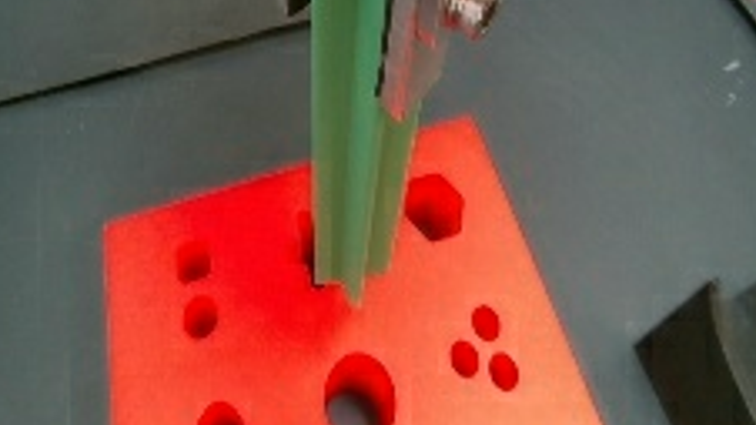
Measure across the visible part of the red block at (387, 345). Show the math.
Real size ≈ 23.4 cm
Edge pixels: (113, 354), (564, 340)
Size in the image = sqrt((564 - 113)^2 + (354 - 340)^2) = 451 px
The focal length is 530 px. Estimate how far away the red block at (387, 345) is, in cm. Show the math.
Depth = focal length * real size / size in the image = 530 * 23.4 / 451 = 27.5 cm
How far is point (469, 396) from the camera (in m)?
0.261
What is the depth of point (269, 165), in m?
0.376
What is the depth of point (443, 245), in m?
0.297
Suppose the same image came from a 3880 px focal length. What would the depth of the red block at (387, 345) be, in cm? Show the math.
Depth = focal length * real size / size in the image = 3880 * 23.4 / 451 = 201.3 cm
